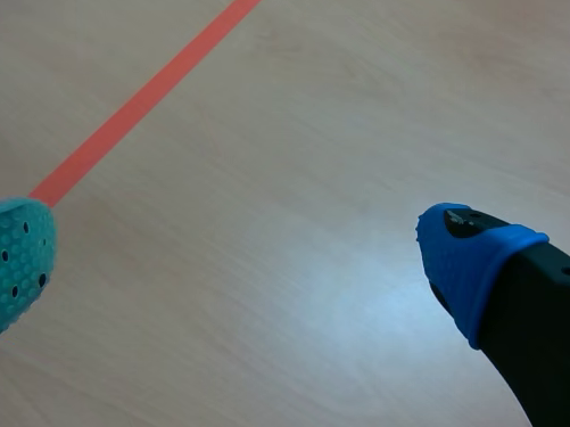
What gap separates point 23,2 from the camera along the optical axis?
388mm

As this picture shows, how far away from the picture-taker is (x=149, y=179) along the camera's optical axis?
32.5cm

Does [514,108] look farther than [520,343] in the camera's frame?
Yes

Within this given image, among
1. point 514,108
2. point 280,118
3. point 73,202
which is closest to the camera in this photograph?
point 73,202

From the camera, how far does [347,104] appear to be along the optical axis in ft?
1.251

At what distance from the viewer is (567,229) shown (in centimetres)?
35.1

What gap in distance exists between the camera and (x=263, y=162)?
0.344m

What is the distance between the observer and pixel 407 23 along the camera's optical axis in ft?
1.440

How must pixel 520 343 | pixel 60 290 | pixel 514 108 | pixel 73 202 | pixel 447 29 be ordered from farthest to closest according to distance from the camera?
pixel 447 29
pixel 514 108
pixel 73 202
pixel 60 290
pixel 520 343

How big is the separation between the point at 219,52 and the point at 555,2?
0.378 metres

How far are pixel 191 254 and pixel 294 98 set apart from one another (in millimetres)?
162

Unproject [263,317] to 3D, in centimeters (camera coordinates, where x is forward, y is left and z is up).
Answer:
(28.9, 1.4, -6.7)

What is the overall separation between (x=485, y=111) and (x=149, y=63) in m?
0.298

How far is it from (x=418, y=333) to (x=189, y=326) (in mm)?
150

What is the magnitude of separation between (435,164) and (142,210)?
231 millimetres

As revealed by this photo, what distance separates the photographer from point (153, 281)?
29.1cm

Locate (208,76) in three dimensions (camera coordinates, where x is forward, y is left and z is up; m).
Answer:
(0.377, 0.065, 0.116)

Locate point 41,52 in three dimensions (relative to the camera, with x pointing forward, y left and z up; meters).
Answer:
(0.366, 0.205, 0.135)

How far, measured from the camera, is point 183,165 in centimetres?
33.4

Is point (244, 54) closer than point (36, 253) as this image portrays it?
No

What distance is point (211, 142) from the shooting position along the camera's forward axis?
0.346 meters

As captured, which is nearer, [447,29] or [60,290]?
[60,290]

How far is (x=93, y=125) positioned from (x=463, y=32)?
36.1 cm
